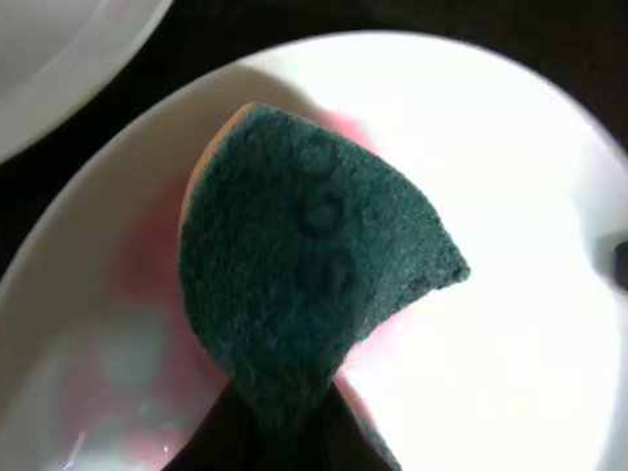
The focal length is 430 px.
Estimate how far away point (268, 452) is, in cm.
7.7
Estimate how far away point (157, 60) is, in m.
0.100
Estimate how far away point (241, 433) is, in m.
0.064
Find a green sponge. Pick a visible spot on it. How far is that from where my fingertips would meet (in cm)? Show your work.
Where the fingertips would meet: at (277, 387), depth ≈ 9.5 cm
Green sponge: at (304, 262), depth ≈ 7.8 cm
Ahead = object depth - fingertip depth = 7.8 - 9.5 = -1.7 cm
Right of the fingertips ≈ 0.5 cm
Down from the fingertips ≈ -2.9 cm
Straight-line distance = √(ahead² + right² + down²) = √((-1.7)² + 0.5² + (-2.9)²) = 3.4 cm
